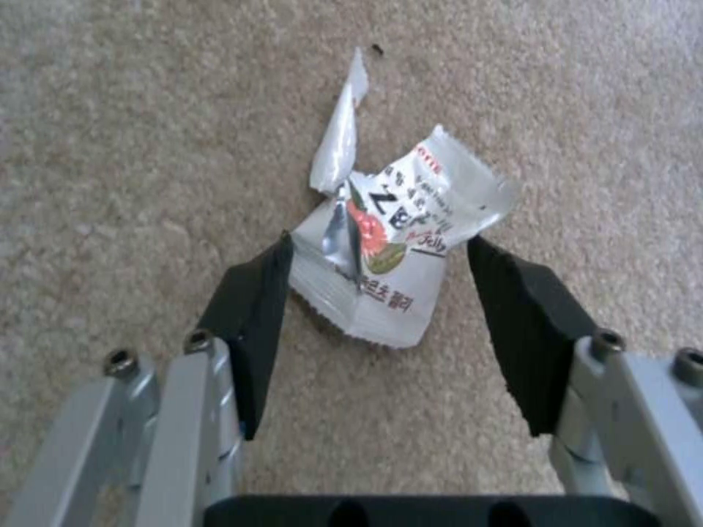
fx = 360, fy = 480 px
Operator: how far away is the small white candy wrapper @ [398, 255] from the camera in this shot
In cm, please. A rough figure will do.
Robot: about 15 cm
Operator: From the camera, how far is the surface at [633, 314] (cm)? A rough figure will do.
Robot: about 21 cm
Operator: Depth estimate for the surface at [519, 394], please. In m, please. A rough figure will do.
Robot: about 0.10 m
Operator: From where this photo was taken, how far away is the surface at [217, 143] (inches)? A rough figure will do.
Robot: about 6 in
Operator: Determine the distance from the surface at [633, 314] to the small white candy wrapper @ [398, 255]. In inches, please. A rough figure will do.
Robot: about 6 in
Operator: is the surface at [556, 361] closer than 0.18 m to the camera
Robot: yes
